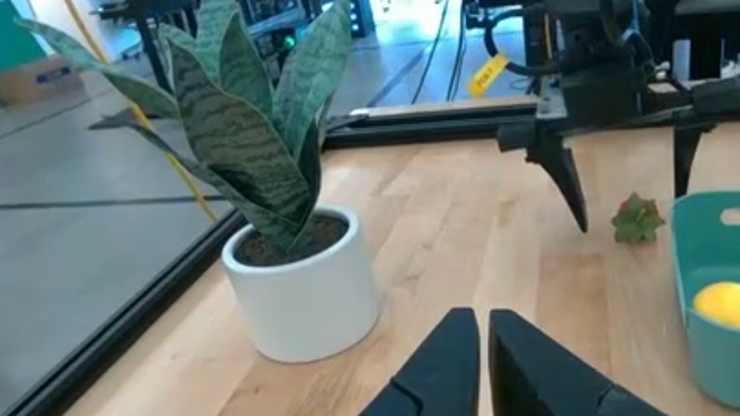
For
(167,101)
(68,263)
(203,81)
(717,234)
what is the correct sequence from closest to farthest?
(203,81) → (167,101) → (717,234) → (68,263)

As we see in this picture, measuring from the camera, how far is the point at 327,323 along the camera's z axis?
38.8 centimetres

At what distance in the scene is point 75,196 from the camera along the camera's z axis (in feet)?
11.521

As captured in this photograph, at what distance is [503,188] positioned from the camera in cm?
58.1

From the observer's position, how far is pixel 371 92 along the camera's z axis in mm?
3619

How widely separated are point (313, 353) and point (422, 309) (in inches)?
3.36

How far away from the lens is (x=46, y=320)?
2258mm

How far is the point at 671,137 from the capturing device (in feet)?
2.027

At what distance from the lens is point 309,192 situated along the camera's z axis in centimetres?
38.2

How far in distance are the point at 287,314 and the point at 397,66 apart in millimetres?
3839

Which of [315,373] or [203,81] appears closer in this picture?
[203,81]

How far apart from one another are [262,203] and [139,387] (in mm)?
158

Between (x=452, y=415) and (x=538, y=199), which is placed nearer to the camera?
(x=452, y=415)

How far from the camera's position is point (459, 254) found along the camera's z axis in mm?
487

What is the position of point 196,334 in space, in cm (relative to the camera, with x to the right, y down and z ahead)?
(-12.9, 9.6, 45.6)

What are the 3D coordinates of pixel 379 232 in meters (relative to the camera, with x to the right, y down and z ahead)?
(0.010, 0.023, 0.553)

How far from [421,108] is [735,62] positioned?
0.564 metres

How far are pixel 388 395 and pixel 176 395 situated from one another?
14.30 inches

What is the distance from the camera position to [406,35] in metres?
4.804

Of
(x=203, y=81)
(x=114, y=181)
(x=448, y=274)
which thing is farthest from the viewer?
(x=114, y=181)

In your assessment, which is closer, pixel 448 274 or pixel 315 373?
pixel 315 373

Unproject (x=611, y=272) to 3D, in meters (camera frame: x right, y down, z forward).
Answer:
(0.177, 0.047, 0.416)

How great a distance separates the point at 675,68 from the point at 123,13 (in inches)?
149.91
